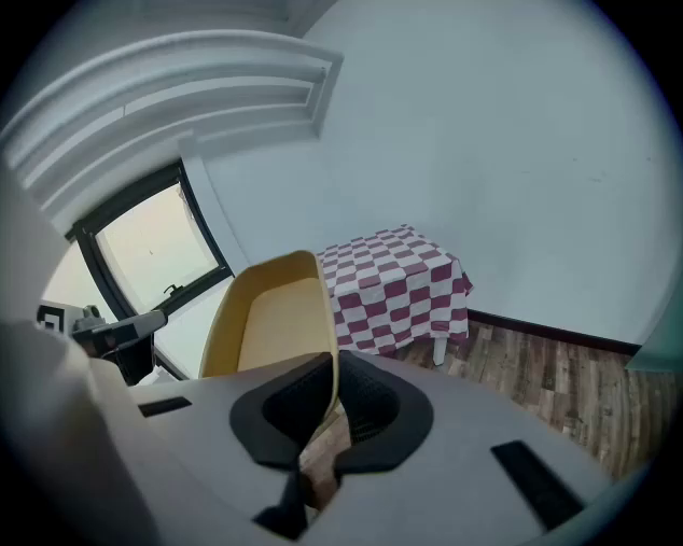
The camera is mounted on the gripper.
> I want to know how far the point at (x=374, y=254) is from the camera. I need it in inches. Digits only.
30.4
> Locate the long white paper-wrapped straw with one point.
not found
> Find the table and give the pixel.
(x=395, y=283)
